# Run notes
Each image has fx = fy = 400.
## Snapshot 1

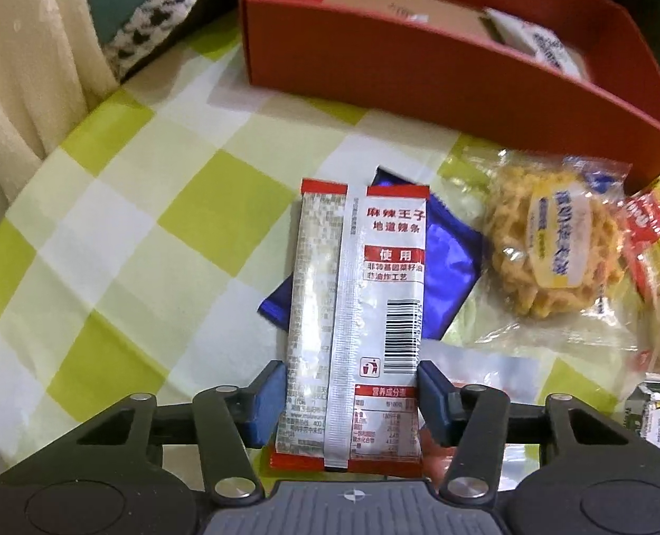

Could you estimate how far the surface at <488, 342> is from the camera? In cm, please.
18.2
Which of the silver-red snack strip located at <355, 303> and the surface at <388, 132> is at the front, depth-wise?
silver-red snack strip located at <355, 303>
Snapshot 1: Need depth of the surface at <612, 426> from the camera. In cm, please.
6.9
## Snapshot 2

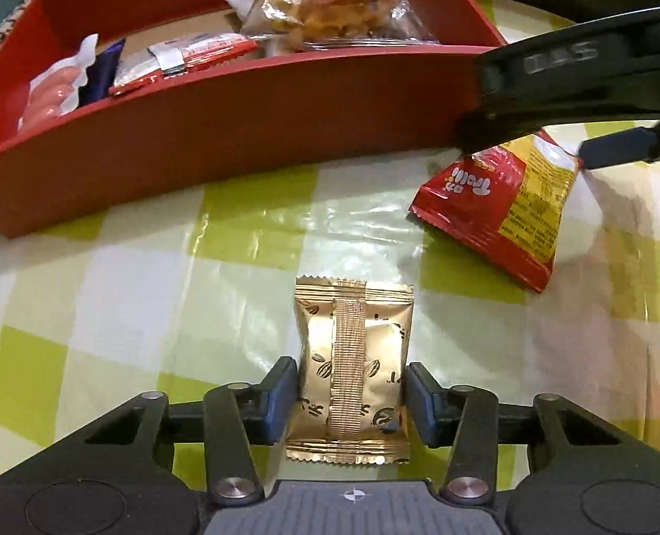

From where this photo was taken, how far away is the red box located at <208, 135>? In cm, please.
15.8
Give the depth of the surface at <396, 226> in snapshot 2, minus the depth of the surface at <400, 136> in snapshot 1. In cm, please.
-4.0
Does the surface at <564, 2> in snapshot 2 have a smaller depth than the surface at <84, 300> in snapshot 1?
no
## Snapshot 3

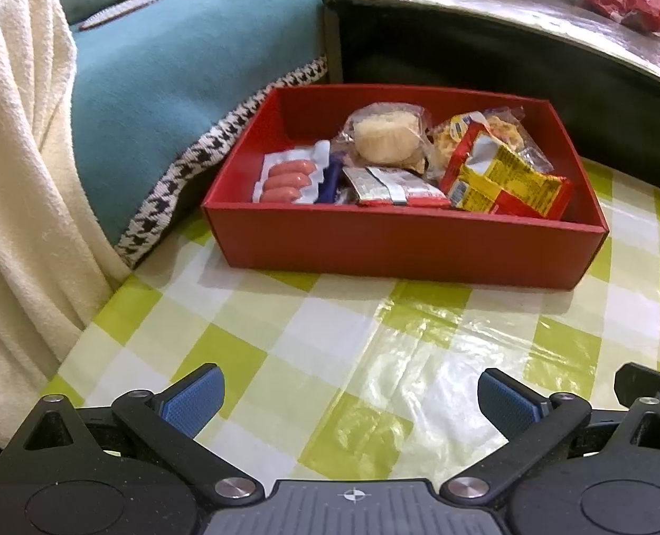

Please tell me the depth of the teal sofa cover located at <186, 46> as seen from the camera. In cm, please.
29.1
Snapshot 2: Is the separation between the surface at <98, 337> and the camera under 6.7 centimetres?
no
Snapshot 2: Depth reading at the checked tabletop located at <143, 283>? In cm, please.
17.1
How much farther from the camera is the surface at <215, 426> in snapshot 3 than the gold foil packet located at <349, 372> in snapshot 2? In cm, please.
9.9
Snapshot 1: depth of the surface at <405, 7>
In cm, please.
27.5
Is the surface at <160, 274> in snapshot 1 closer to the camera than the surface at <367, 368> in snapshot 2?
no
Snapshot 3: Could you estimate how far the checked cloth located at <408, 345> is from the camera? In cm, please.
26.0
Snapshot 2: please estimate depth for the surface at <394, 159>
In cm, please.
19.5
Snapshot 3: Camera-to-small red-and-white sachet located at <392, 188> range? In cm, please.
26.1
